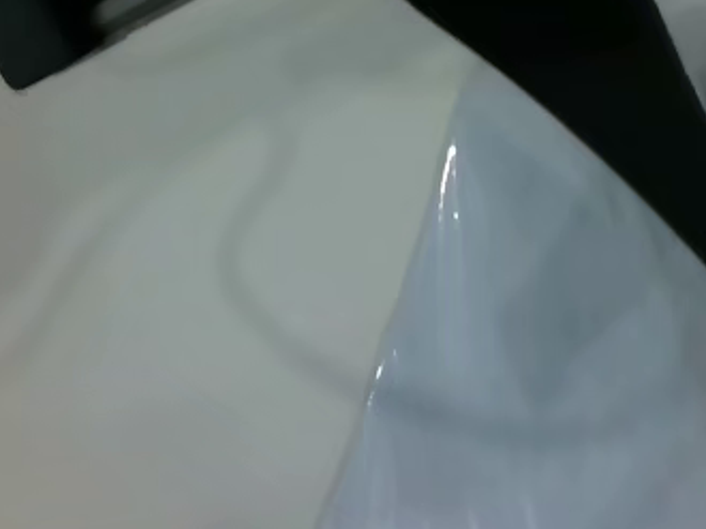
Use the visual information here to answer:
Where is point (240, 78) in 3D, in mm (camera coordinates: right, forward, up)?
(-32, 375, 54)

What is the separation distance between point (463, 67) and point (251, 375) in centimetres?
9.7

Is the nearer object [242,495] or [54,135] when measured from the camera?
[242,495]

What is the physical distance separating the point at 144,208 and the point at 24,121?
0.209 ft

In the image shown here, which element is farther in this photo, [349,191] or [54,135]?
[54,135]

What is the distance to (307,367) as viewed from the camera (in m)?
0.330

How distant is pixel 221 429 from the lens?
0.336 m

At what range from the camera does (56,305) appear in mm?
377

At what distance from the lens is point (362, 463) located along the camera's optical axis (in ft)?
1.011

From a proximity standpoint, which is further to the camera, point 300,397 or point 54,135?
point 54,135

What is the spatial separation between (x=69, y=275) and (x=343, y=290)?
9.1 centimetres

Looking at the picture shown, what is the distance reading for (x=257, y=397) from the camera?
334 mm

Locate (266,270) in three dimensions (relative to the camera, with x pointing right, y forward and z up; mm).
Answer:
(-23, 346, -2)

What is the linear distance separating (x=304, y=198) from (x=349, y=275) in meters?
0.029

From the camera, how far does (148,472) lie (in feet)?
1.122

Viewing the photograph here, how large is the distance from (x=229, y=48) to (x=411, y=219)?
3.48 inches

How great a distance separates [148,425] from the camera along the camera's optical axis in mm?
347

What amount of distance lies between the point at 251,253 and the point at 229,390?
0.038 metres

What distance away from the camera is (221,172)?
0.366m

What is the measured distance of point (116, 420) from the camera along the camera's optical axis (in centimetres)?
35.3

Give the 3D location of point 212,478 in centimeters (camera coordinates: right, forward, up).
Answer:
(-3.5, 33.2, -5.4)
